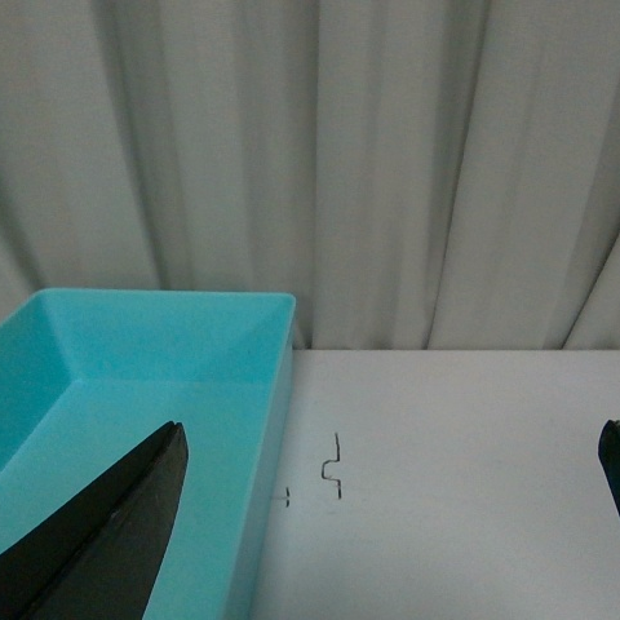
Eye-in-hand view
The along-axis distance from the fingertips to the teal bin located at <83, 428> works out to 274 mm.
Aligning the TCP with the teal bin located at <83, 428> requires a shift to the left.
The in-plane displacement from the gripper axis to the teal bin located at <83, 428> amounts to 239 mm to the left and 248 mm down.
